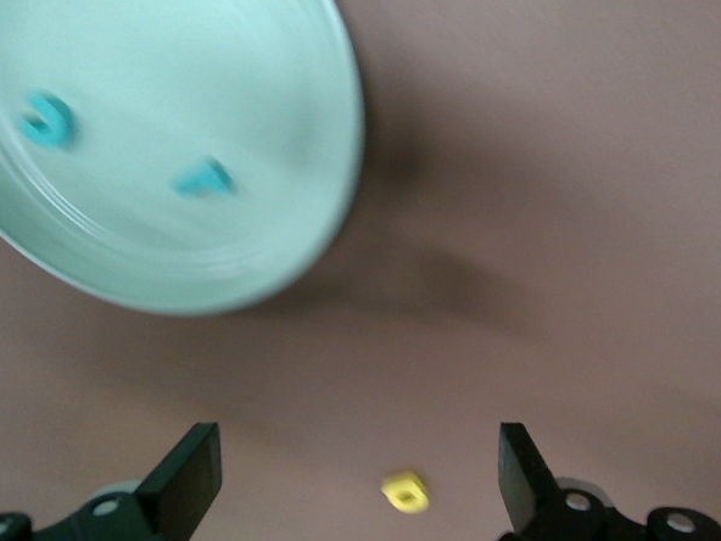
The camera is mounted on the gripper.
Ignoring sideways offset, the green plate near x=180, y=54 is ahead of the fingertips along the gripper's axis by 2 inches.
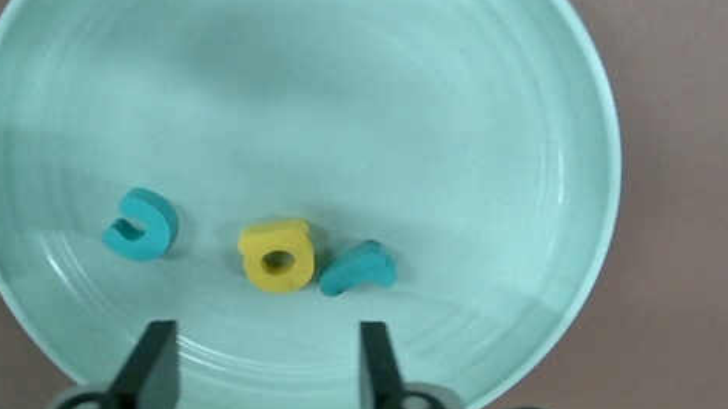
Ignoring sideways offset, the green plate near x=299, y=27 is ahead of the fingertips along the gripper's axis by 1 inch.
